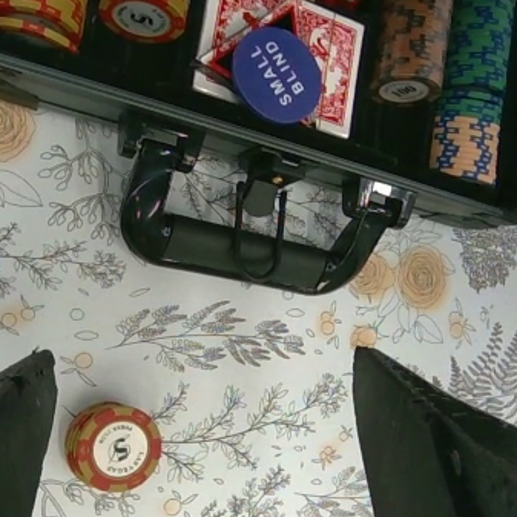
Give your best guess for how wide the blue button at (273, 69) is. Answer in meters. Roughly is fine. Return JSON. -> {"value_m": 0.05}
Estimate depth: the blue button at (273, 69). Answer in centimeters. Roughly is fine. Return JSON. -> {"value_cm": 29}
